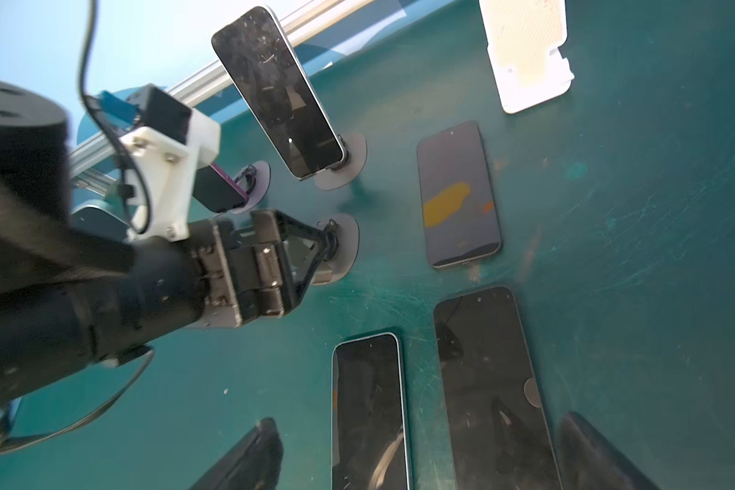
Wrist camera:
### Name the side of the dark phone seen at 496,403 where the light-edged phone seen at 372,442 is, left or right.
left

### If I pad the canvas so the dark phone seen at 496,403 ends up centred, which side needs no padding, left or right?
left

